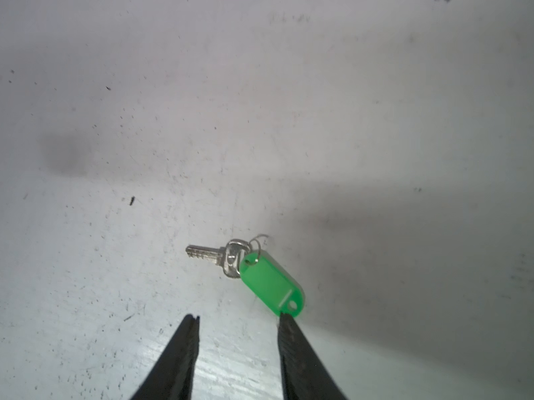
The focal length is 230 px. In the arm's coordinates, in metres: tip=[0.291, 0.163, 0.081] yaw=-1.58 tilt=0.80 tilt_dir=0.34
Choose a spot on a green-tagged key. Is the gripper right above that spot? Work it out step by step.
Green-tagged key: at (266, 276)
Going straight down, the gripper lands at: (266, 301)
Gap right in the picture ≈ 0.000 m
Gap up in the picture ≈ 0.015 m
Picture right, in the arm's axes = (cos(yaw), sin(yaw)) = (cos(-1.58), sin(-1.58)) = (-0.009, -1.000)
Picture up, in the arm's axes = (-sin(yaw), cos(yaw)) = (1.000, -0.009)
Move = gap right × picture right + gap up × picture up = 0.000 × (-0.009, -1.000) + 0.015 × (1.000, -0.009) = (0.015, 0.000) m
Target = tip + move = (0.291, 0.163) + (0.015, 0.000) = (0.306, 0.163) m
Length of the move = √(0.015² + 0.000²) = 0.015 m
Lined up (within 0.02 m)? 0.015 < 0.02, so yes
